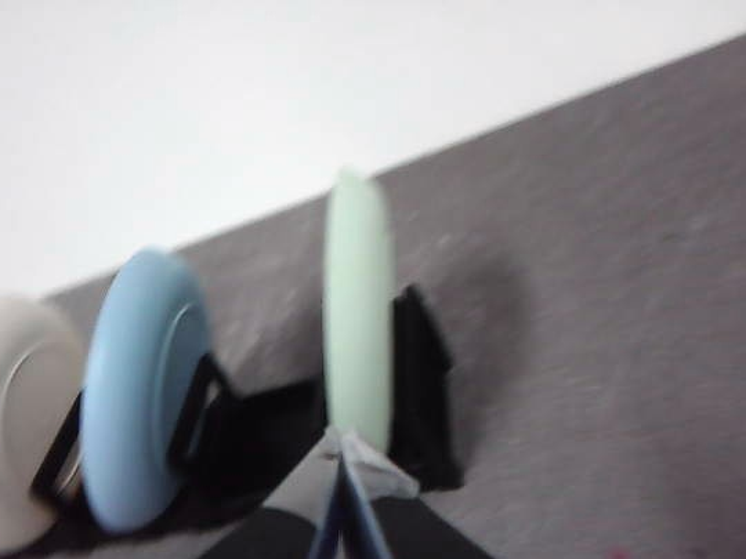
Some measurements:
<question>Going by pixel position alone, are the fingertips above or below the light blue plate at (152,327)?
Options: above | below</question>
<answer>below</answer>
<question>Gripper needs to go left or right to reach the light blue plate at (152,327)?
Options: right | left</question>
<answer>left</answer>
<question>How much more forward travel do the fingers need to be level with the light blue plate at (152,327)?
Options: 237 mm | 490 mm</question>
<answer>237 mm</answer>
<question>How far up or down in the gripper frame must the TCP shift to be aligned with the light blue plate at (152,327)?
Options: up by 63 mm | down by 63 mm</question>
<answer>down by 63 mm</answer>
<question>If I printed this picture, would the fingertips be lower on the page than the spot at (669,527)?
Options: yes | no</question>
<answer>no</answer>
